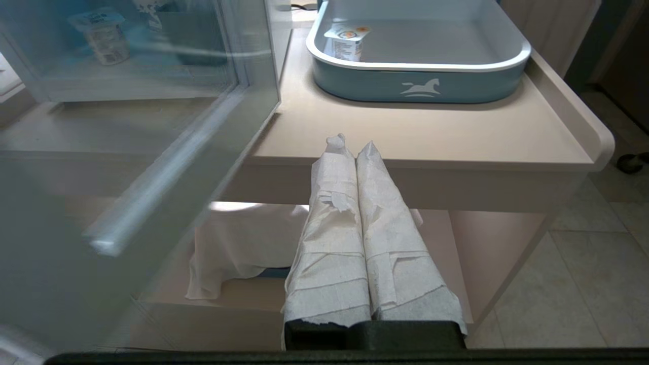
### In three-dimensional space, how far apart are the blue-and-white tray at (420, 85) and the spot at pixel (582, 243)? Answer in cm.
132.1 centimeters.

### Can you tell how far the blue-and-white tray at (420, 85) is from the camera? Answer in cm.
46.8 centimeters.

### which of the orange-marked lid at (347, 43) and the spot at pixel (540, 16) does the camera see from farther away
The spot at pixel (540, 16).

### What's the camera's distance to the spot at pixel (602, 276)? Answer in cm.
124.3 centimeters.

